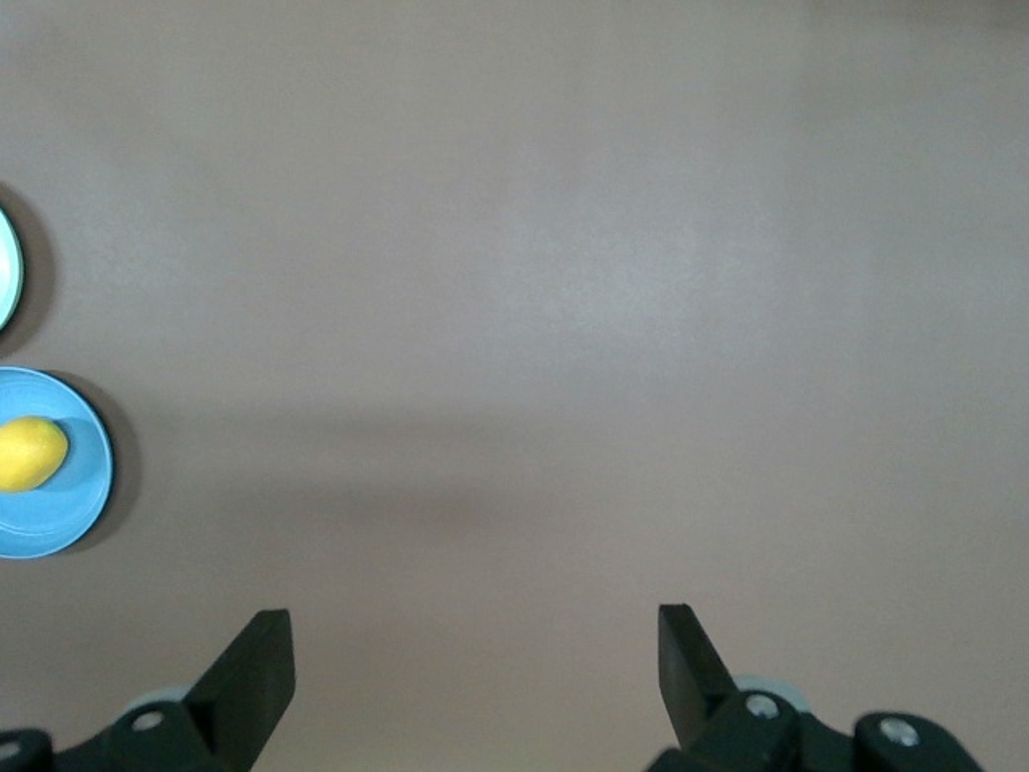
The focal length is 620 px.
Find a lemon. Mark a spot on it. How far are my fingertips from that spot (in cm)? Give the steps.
Where the fingertips would meet: pixel (477, 615), depth ~ 16.4 cm
Lemon: pixel (28, 454), depth ~ 60.1 cm
Ahead = object depth - fingertip depth = 60.1 - 16.4 = 43.7 cm
Right of the fingertips ~ -46.8 cm
Down from the fingertips ~ 0.5 cm
Total distance = sqrt(ahead**2 + right**2 + down**2) = sqrt(43.7**2 + (-46.8)**2 + 0.5**2) = 64.0 cm
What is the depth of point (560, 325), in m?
0.63
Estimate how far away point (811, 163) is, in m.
0.61
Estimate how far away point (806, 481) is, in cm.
63.7
